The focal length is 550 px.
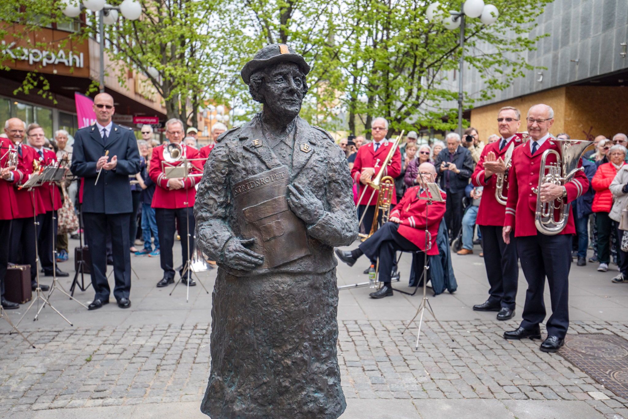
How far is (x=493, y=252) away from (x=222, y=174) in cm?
463

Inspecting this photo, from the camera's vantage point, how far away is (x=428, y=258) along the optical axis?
7371mm

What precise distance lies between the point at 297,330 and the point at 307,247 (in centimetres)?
42

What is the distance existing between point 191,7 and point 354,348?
13.4 m

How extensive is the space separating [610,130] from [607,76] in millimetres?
3011

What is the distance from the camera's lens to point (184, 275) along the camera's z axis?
8086 millimetres

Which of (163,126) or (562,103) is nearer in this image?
(562,103)

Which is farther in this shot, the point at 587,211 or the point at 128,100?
the point at 128,100

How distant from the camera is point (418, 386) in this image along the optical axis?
432cm

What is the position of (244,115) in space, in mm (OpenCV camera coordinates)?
(-2367, -3183, 18672)

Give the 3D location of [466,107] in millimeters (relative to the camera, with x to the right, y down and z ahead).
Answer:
(4890, -3253, 17641)

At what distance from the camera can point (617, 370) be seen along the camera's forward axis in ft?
15.2

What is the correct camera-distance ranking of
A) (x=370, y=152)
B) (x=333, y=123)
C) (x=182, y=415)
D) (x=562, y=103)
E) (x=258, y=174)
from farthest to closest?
(x=333, y=123)
(x=562, y=103)
(x=370, y=152)
(x=182, y=415)
(x=258, y=174)

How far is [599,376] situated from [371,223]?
478 centimetres

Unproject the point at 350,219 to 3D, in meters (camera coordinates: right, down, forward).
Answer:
(0.19, 0.05, 2.89)

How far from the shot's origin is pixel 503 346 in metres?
5.30

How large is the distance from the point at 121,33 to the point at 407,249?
14580 millimetres

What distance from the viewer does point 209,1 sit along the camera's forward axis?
642 inches

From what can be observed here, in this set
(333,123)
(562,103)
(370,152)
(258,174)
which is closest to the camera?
(258,174)

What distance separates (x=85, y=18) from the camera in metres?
18.8

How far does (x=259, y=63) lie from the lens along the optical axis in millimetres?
2762

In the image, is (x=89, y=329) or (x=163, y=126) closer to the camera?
(x=89, y=329)

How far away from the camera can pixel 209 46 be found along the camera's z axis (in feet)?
59.7
